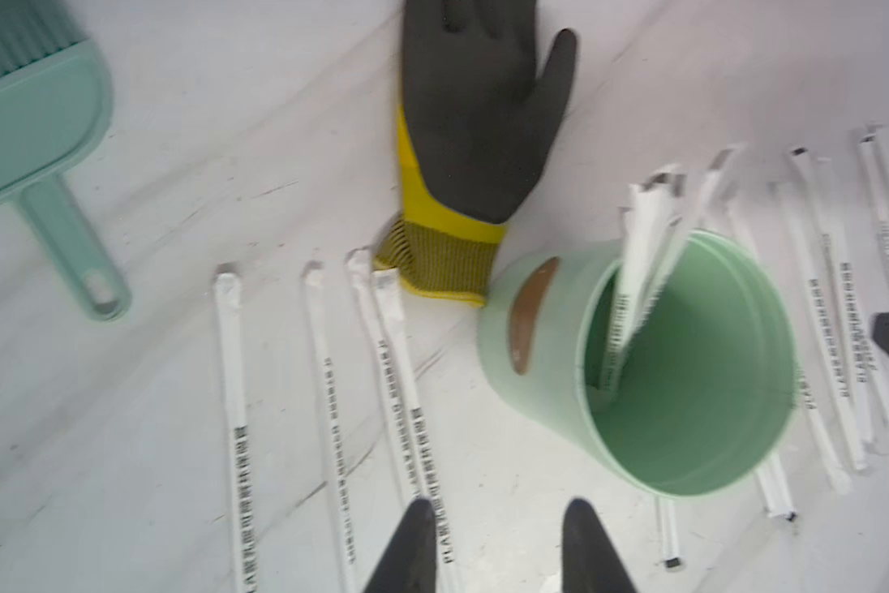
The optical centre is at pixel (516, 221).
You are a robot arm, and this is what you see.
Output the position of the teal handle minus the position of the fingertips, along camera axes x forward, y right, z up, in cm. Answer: (19.6, -24.2, 5.4)
